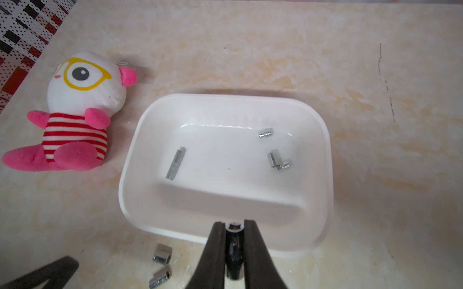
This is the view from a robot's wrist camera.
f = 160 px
Increasing the gripper's distance from the white storage box located at [225, 99] requires a lateral move to the right.
toward the socket, the camera-relative depth direction for the white storage box located at [225, 99]: closer
The vertical direction in the image that takes the gripper away from the white storage box located at [225, 99] is down.
